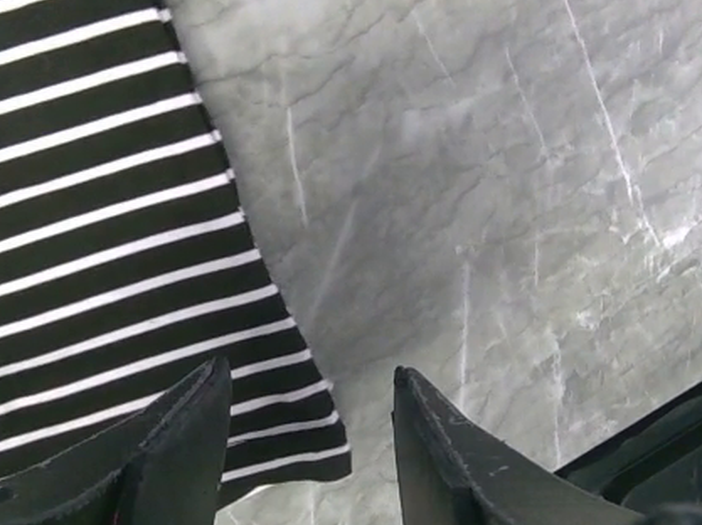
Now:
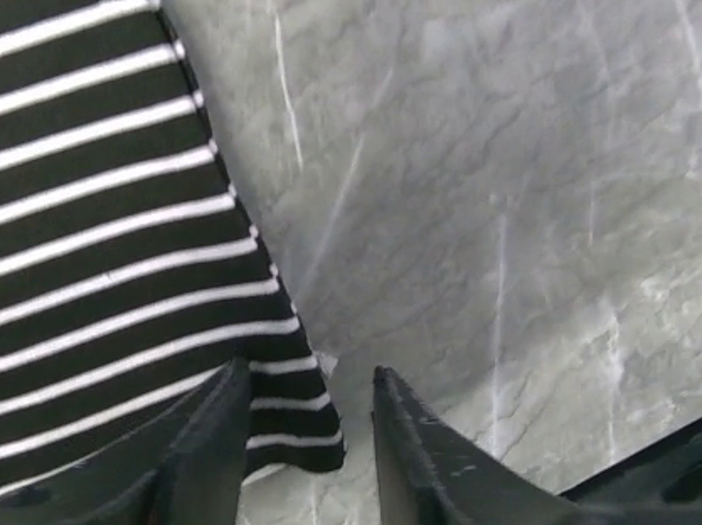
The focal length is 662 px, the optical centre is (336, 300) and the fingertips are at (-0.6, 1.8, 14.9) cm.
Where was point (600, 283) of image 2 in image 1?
[544, 316]
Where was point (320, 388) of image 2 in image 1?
[330, 406]
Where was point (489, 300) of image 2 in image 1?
[456, 332]
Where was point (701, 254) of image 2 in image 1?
[623, 292]
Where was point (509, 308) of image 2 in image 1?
[472, 338]
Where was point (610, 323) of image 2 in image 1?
[553, 349]
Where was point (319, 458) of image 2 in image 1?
[329, 468]
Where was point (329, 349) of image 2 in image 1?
[327, 374]
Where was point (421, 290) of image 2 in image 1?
[402, 324]
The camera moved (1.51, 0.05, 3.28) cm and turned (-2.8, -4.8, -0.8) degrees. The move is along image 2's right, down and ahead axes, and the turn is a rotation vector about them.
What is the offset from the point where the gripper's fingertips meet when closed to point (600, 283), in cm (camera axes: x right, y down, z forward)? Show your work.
In image 1: (544, 316)
Lens distortion: small
With the camera's turn undone = (544, 316) rotated by (2.8, 4.8, 0.8) degrees = (607, 287)
Shift in x = 607 - 600 = 7 px, too small to triangulate
Depth by eye ≈ 17.3 cm
Right of the camera = (x - centre x) × depth / focal length = (600 - 336) × 17.3 / 662 = 6.9 cm
Down from the camera = (y - centre y) × depth / focal length = (283 - 300) × 17.3 / 662 = -0.4 cm
From the fingertips = (right, down, depth) - fingertips = (6.9, -0.4, 17.3) - (-0.6, 1.8, 14.9) = (7.5, -2.2, 2.4) cm
Between the fingers? no
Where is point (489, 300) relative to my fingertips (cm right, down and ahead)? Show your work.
In image 1: (456, 332)
Lens distortion: small
With the camera's turn undone = (456, 332) rotated by (2.8, 4.8, 0.8) degrees = (514, 302)
Shift in x = 514 - 489 = 25 px
Pixels from centre = 514 - 336 = 178 px
Depth = (focal length × move right - pixels from centre × move ahead) / shift = (662 × 1.51 - 178 × 3.28) / 25 = (999.62 - 583.84) / 25 = 415.78 / 25 = 16.6 cm
Right of the camera = (x - centre x) × depth / focal length = (489 - 336) × 16.6 / 662 = 3.8 cm
Down from the camera = (y - centre y) × depth / focal length = (300 - 300) × 16.6 / 662 = 0.0 cm
From the fingertips = (right, down, depth) - fingertips = (3.8, 0.0, 16.6) - (-0.6, 1.8, 14.9) = (4.4, -1.8, 1.7) cm
Between the fingers? no
